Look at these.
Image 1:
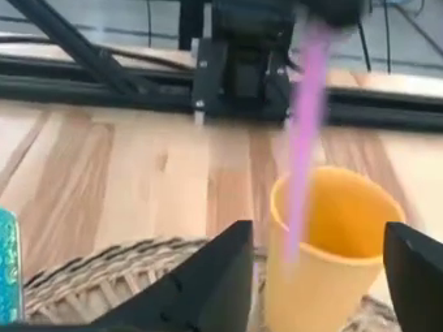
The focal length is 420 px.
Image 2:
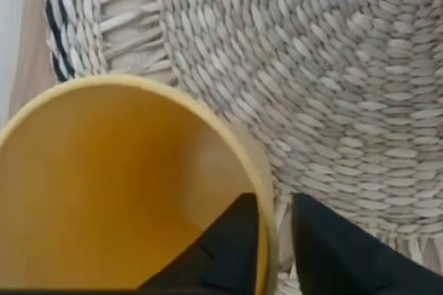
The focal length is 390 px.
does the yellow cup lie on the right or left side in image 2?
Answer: Left.
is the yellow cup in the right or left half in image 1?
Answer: Right.
